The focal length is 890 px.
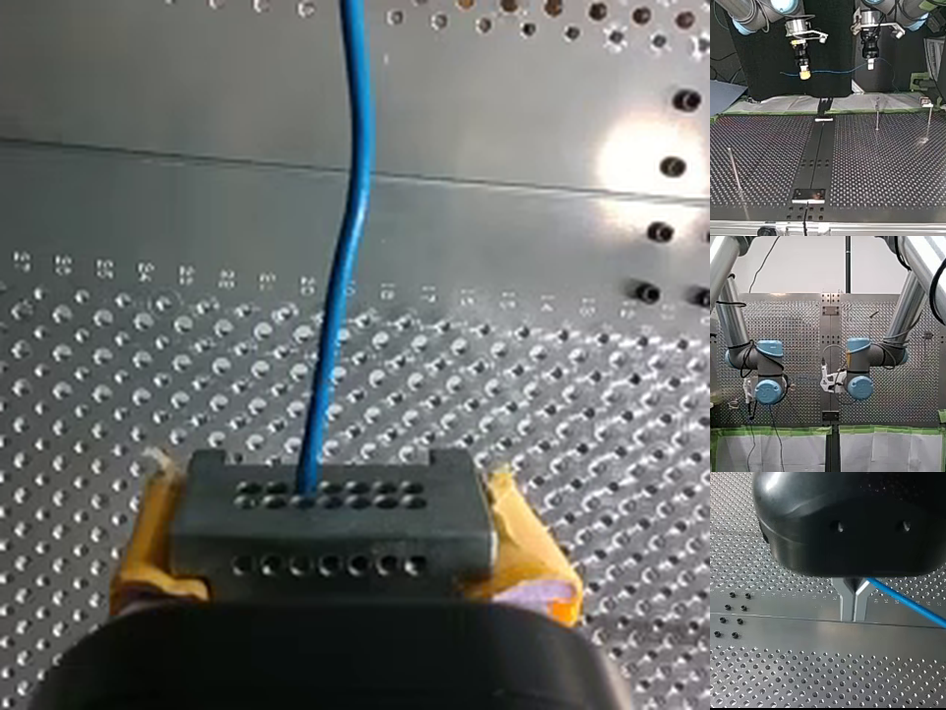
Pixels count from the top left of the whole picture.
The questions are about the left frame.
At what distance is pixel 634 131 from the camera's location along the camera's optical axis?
0.427 m

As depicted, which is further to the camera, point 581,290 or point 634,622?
point 634,622

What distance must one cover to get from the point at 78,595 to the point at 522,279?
0.957 ft

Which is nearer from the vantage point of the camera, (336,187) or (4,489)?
(336,187)

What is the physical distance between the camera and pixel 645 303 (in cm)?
44.6

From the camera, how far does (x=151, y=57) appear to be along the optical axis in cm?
40.7

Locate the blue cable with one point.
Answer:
[353,223]

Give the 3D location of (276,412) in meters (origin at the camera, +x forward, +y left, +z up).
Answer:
(0.457, 0.041, -0.030)

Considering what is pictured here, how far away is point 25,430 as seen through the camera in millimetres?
455

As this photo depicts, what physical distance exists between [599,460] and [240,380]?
19.2cm

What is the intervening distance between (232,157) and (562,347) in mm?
189

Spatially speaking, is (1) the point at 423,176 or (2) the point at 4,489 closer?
(1) the point at 423,176

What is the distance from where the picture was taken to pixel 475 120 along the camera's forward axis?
1.383ft

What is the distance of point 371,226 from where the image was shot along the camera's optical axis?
433mm

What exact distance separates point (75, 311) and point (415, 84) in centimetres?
19.7

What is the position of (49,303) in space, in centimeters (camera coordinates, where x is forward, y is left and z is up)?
(43.6, 15.2, 2.6)

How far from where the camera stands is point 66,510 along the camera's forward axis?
46.7 centimetres

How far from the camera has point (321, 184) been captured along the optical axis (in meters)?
0.426
